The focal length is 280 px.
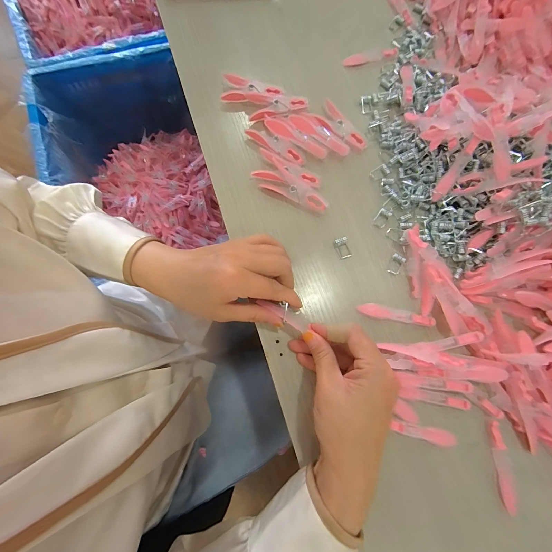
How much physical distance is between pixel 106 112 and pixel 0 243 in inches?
34.85

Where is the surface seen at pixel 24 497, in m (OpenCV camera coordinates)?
(-0.134, 0.118, 0.147)

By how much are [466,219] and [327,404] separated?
0.254 m

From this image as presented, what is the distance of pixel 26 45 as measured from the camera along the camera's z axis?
77.5 cm

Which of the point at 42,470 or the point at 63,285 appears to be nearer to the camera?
the point at 42,470

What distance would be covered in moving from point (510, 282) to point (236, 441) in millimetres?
399

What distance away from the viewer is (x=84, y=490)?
178mm

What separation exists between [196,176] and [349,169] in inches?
24.03

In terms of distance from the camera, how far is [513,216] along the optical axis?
285mm

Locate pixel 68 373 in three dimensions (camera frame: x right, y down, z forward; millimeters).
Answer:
(-142, 67, 190)

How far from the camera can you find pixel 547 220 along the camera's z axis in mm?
289

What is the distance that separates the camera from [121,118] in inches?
34.83

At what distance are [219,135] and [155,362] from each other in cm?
28.6

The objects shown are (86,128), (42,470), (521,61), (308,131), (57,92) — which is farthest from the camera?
(86,128)

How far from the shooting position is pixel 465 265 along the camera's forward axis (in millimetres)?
307

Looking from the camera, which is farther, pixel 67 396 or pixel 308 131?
pixel 308 131

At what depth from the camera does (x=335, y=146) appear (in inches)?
13.14

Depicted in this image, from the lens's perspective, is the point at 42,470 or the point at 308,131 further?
the point at 308,131

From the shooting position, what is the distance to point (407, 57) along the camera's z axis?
38.0 cm

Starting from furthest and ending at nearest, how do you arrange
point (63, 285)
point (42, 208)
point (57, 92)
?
point (57, 92)
point (42, 208)
point (63, 285)

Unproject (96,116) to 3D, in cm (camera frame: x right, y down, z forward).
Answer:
(-55.5, -49.4, 85.7)

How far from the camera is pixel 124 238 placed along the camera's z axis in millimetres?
272

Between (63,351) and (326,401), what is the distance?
0.195 metres
